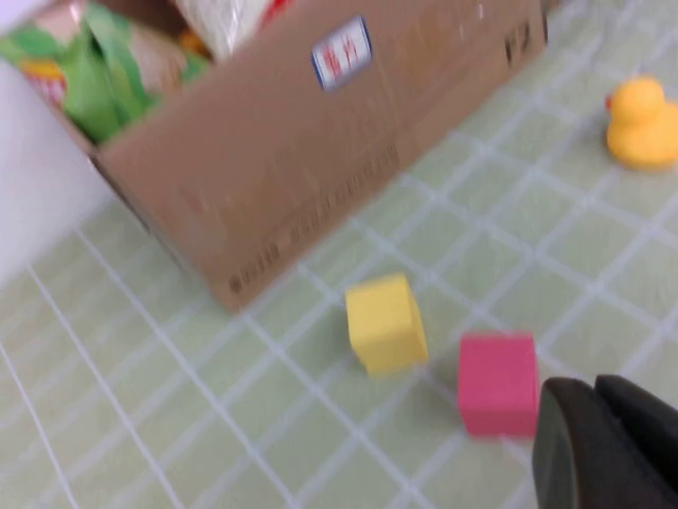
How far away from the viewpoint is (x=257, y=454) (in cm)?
35.7

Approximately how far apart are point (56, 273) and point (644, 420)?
497 mm

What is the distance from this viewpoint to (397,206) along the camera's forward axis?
0.435 meters

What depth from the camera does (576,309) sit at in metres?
0.346

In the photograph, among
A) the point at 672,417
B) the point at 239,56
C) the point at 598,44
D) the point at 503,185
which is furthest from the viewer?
the point at 598,44

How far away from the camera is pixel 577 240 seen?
0.372 metres

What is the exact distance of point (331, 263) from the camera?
1.387ft

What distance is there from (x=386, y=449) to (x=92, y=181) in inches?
13.69

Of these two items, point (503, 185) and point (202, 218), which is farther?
point (503, 185)

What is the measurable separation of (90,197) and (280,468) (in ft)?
1.023

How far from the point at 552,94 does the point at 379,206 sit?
5.65 inches

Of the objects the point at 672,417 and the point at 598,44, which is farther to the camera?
the point at 598,44

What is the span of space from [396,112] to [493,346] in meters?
0.177

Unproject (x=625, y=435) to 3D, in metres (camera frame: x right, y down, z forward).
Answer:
(0.041, 0.024, 0.090)

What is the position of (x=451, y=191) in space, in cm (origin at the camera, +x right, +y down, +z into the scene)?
(7.8, -4.8, 42.7)

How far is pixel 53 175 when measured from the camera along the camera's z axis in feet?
1.697

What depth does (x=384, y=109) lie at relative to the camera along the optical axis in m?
0.404

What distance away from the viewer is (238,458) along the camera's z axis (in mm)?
359

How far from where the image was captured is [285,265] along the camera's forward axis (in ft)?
1.393

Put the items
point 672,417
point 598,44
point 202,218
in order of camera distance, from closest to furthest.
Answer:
point 672,417 → point 202,218 → point 598,44

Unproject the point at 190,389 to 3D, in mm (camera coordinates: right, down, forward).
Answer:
(-90, 79, 399)

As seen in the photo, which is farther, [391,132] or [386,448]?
[391,132]

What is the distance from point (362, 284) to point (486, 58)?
0.180 m
